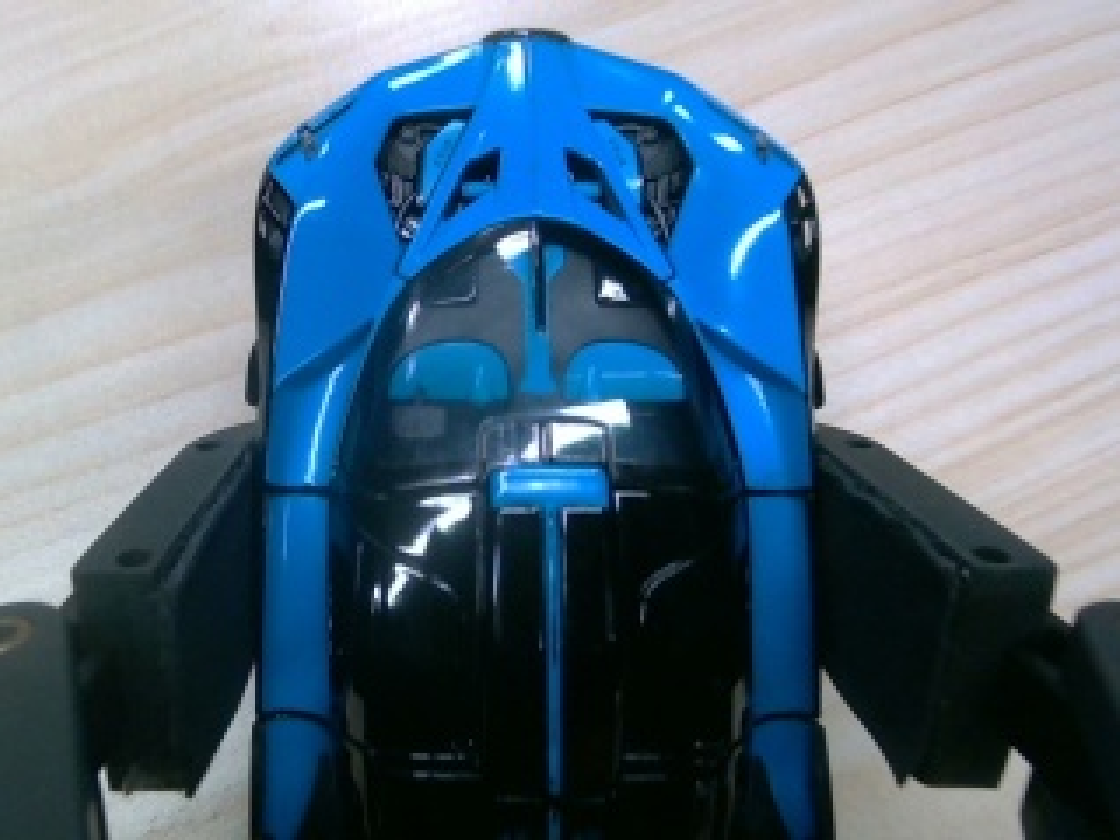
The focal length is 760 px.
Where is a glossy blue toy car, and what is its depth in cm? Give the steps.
Location: (537, 386)
Edge pixels: (264, 440), (810, 431)
Size in pixels = sqrt((810 - 264)**2 + (440 - 431)**2) = 546 px
Physical size ~ 5.9 cm
Depth = focal length * physical size / size in pixels = 760 * 5.9 / 546 = 8.2 cm
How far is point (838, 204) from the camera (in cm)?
14.3
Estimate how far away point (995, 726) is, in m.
0.065
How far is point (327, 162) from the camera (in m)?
0.090
